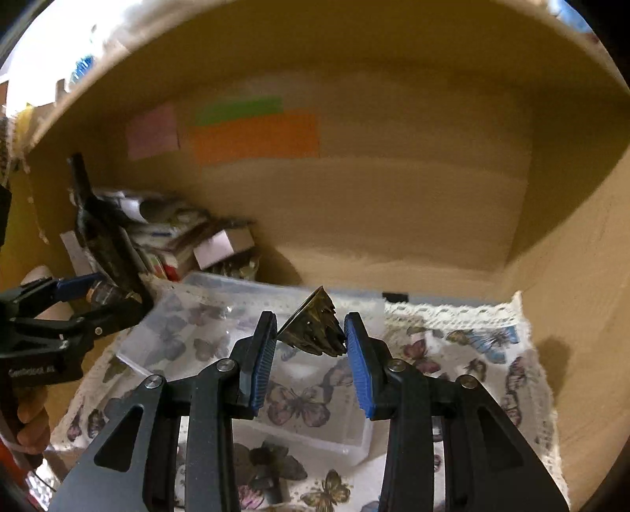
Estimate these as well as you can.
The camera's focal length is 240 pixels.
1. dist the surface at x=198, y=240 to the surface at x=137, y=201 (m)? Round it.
0.11
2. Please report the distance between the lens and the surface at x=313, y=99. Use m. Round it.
0.26
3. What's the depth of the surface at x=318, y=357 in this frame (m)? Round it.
0.27
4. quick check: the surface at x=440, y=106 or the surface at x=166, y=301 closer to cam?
surface at x=440, y=106
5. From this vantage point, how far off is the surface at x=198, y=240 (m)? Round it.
0.33
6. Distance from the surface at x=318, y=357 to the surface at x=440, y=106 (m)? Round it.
0.35
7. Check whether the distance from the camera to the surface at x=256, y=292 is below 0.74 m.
Yes
